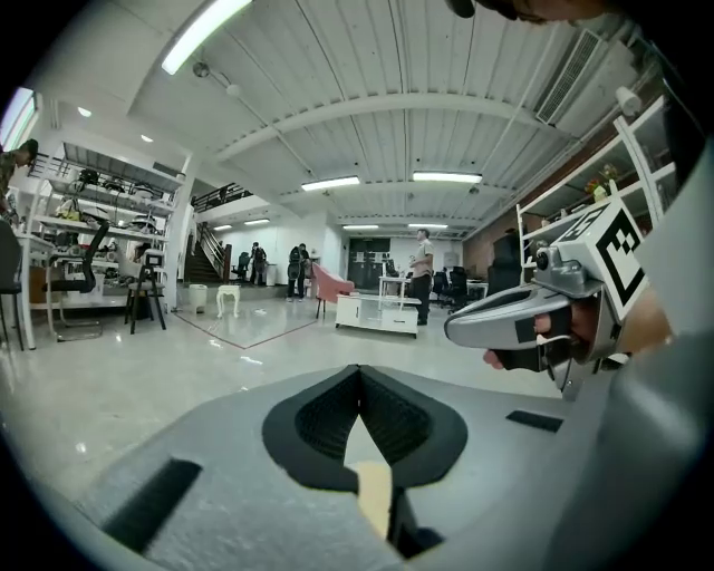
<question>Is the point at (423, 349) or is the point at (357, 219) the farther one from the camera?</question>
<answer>the point at (357, 219)</answer>
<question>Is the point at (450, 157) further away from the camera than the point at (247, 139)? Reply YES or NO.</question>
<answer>YES</answer>
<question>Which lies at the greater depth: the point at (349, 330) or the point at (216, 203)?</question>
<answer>the point at (216, 203)</answer>
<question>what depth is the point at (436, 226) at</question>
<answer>4.70 metres</answer>
